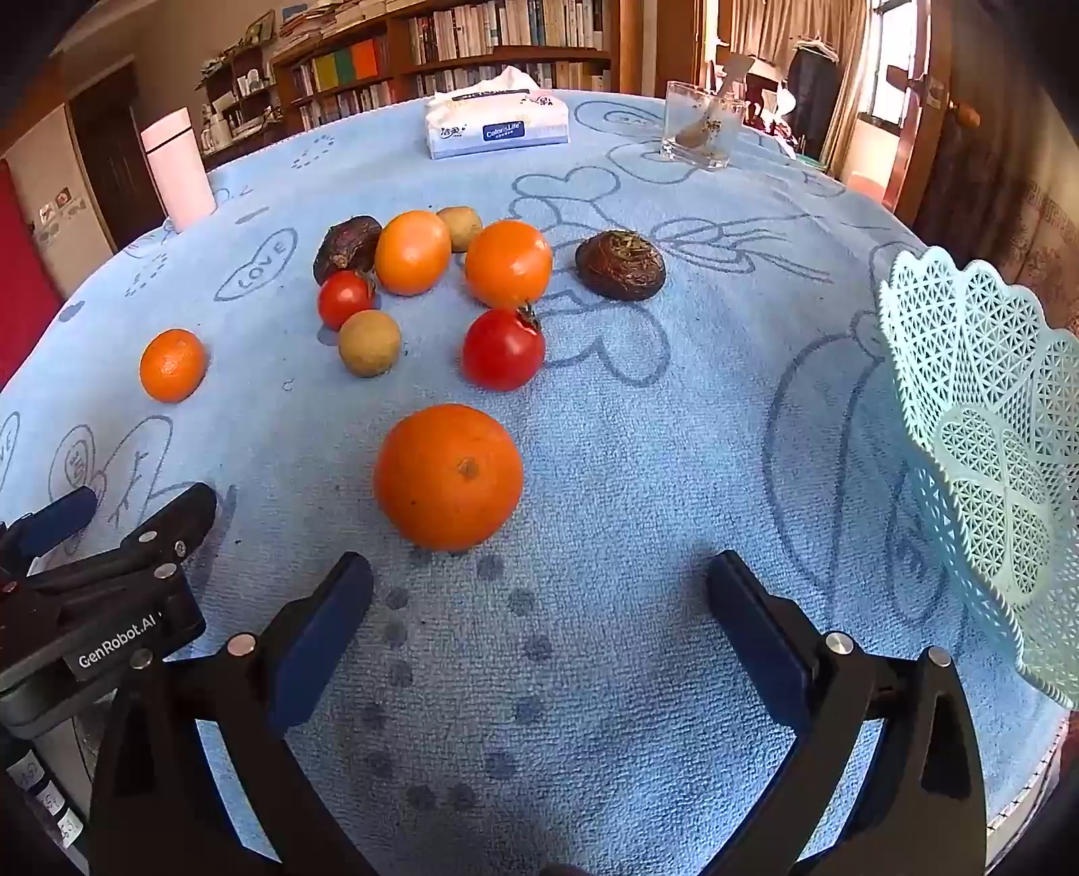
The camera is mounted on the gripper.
Sweeping upward from the bottom border of the picture, would the big orange at (447, 466) be reached after the tissue pack? No
If a sensor reports each object's distance from the lens in meters, which reading would be higher, the tissue pack or the big orange at (447, 466)? The tissue pack
If the tissue pack and the big orange at (447, 466) were lined up directly in front of the lens without changing how far each is from it, which would be at least partly hidden, the tissue pack or the big orange at (447, 466)? The tissue pack
